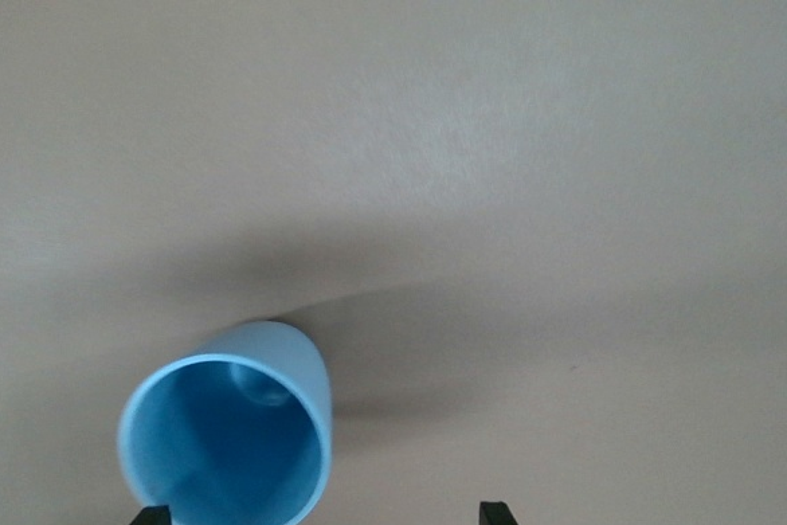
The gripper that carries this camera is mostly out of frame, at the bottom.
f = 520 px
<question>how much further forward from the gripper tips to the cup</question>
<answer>10.3 centimeters</answer>
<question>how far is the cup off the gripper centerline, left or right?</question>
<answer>5.8 centimeters left</answer>
